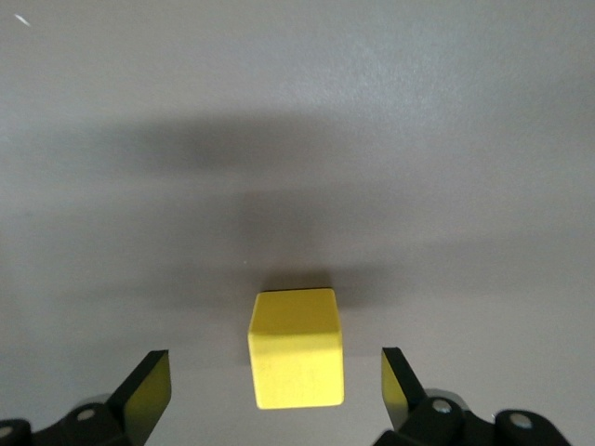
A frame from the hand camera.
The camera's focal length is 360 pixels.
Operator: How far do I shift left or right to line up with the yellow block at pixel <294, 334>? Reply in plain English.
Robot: The lateral offset of the yellow block at pixel <294, 334> from the gripper fingertips is 0.8cm to the right.
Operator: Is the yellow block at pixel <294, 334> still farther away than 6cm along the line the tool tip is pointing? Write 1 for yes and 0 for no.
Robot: 0
